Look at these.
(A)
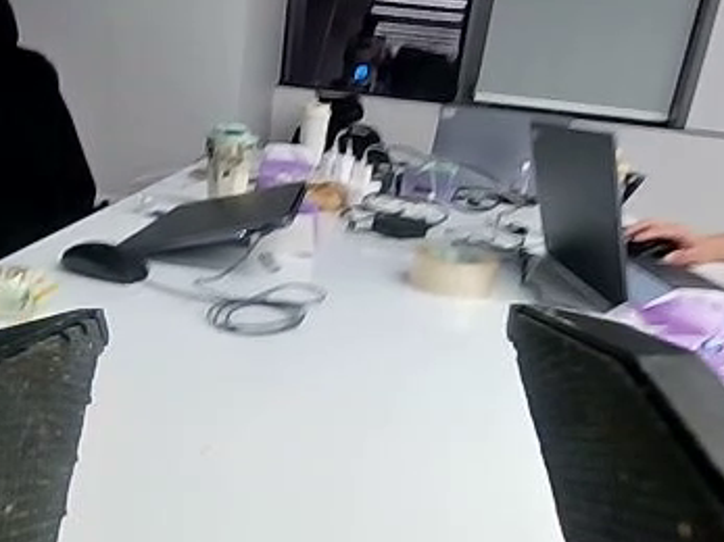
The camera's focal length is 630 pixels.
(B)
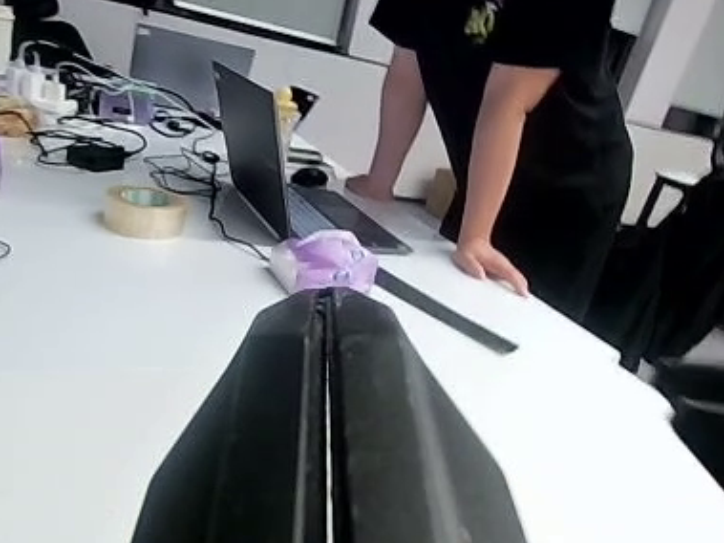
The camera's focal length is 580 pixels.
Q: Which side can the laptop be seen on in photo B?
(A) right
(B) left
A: B
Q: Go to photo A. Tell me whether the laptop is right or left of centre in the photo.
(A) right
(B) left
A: A
